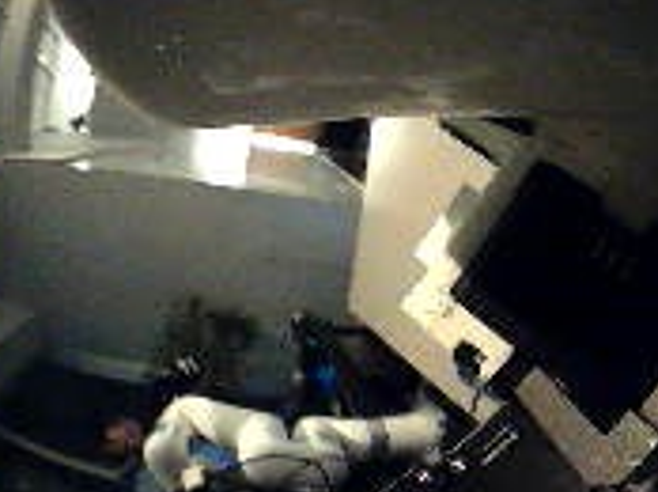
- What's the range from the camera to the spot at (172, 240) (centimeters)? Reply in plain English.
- 214 centimeters from the camera.
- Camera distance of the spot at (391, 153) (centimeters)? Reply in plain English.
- It's 101 centimeters away.
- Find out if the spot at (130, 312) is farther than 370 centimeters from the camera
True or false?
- False
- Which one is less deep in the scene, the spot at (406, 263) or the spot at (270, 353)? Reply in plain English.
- The spot at (406, 263) sits closer.
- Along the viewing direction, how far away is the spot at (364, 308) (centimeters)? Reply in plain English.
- Depth: 104 centimeters.
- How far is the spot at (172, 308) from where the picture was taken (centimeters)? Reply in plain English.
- 229 centimeters, roughly.
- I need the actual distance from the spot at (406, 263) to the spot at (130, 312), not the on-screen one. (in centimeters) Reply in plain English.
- Close to 252 centimeters.
